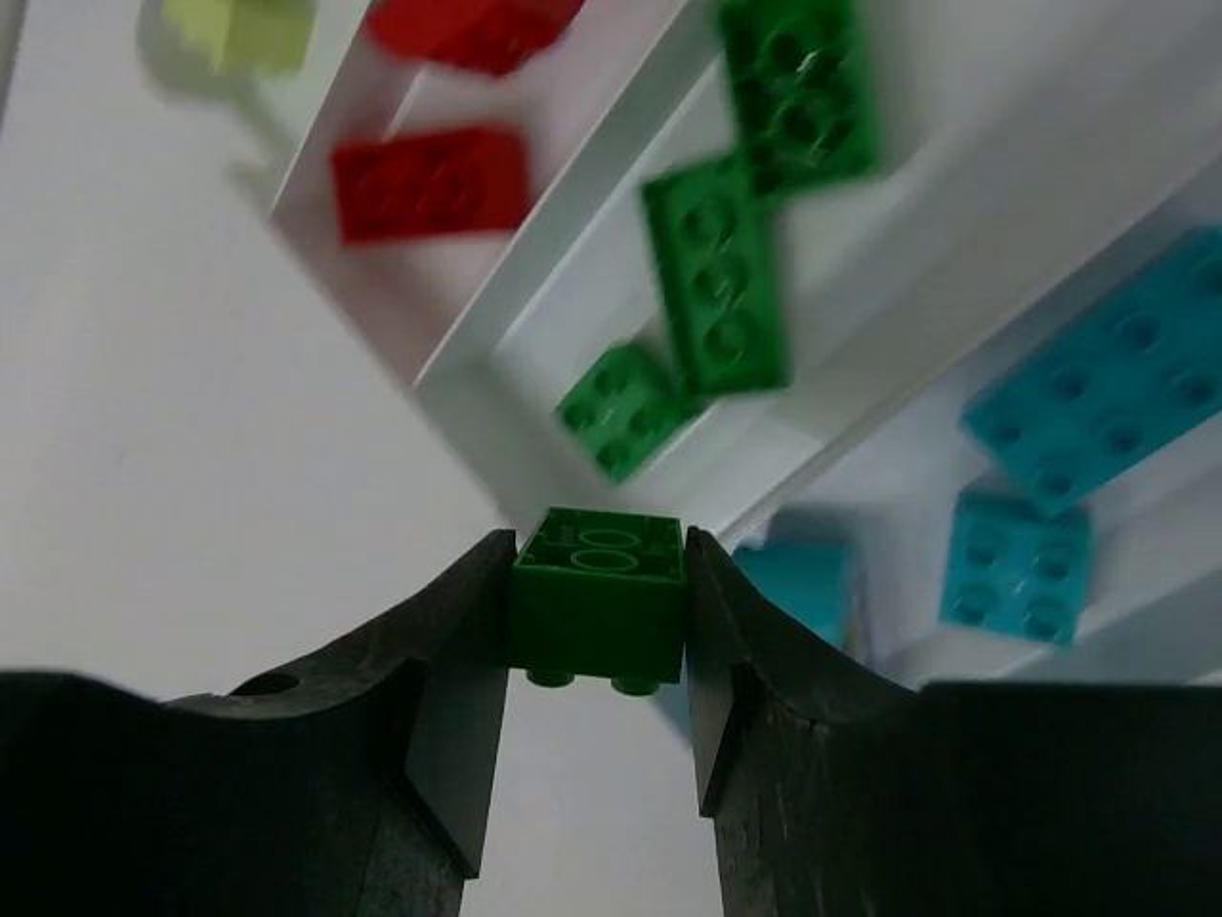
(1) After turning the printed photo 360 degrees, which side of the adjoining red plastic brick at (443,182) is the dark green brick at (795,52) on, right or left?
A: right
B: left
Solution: A
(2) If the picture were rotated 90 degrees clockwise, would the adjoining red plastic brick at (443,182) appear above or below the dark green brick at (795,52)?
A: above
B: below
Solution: A
